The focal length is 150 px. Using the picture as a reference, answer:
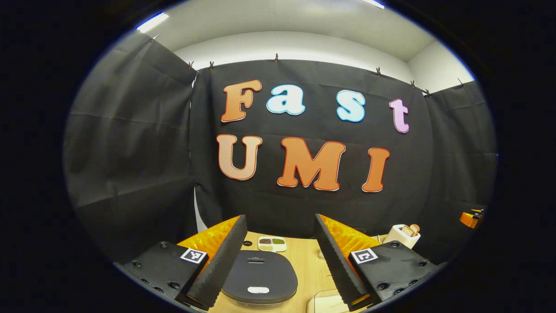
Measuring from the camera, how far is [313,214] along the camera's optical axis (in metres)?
0.81

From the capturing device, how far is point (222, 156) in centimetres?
91.3

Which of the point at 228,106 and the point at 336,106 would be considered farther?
the point at 228,106

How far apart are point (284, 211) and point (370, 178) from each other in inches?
23.06

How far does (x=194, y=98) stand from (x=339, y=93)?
3.409ft

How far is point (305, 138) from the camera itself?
803mm

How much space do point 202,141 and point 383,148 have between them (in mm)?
1224

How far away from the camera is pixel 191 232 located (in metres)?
0.88

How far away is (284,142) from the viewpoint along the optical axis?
814 millimetres

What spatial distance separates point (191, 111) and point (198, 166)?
0.47 meters

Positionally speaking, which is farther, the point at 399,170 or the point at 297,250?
the point at 399,170

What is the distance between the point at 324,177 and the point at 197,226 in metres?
1.11

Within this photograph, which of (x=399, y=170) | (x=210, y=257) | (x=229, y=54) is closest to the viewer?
(x=210, y=257)

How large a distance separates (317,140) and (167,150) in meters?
0.92

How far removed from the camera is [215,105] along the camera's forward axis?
0.90 m

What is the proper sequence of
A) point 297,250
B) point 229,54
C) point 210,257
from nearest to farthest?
point 210,257, point 297,250, point 229,54

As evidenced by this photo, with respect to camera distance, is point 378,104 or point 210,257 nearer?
point 210,257

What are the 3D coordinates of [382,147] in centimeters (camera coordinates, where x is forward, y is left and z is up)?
(74.3, -65.3, 7.0)

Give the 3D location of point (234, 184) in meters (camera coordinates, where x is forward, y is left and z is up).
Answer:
(0.907, 0.283, -0.211)

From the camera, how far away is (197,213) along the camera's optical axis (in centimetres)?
96.4

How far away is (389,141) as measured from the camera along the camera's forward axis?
28.89 inches

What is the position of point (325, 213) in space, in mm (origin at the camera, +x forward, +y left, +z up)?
(797, -291, -393)

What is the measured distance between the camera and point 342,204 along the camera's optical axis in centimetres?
78.2
